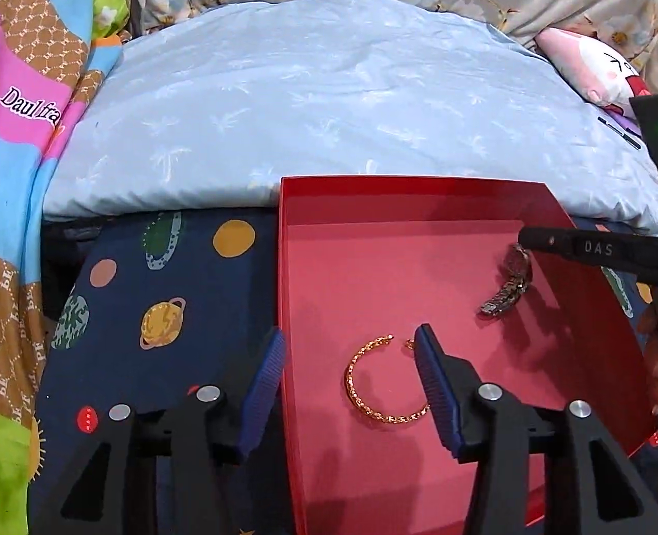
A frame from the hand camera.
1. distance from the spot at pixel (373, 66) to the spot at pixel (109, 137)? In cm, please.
About 37.5 centimetres.
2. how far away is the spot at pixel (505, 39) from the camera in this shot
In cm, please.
About 68.0 centimetres.
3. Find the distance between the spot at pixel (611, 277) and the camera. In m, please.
About 0.235 metres.
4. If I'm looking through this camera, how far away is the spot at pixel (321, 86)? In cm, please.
About 34.5 centimetres.
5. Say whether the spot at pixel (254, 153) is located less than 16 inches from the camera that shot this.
Yes.
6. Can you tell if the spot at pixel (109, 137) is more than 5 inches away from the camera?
Yes.
